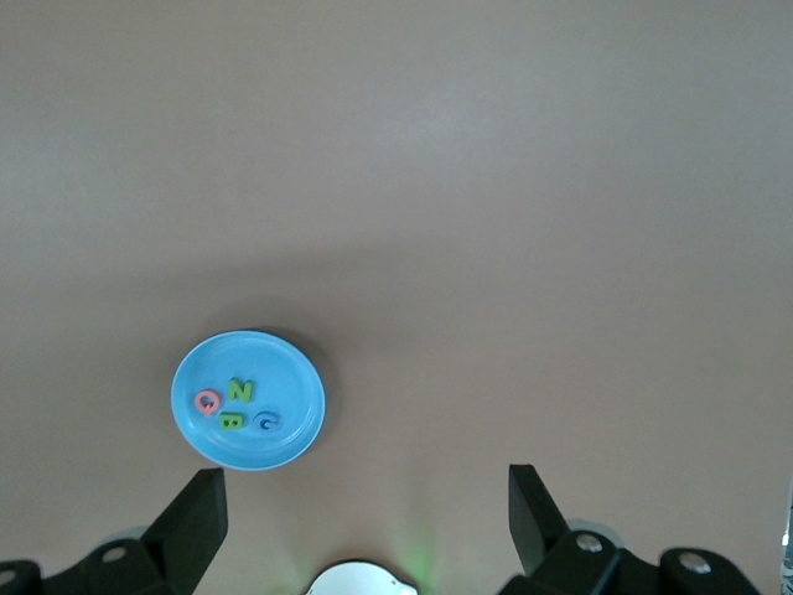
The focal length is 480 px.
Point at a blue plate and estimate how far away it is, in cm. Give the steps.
Position in the image: (271, 446)
Endpoints: (170, 400), (325, 400)
Span in the image = 325 - 170 = 155 px
Real span ~ 19.9 cm
Depth = focal length * real span / span in the image = 480 * 19.9 / 155 = 61.6 cm
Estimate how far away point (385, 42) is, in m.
0.55
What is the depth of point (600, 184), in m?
0.59
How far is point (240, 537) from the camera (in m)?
0.70
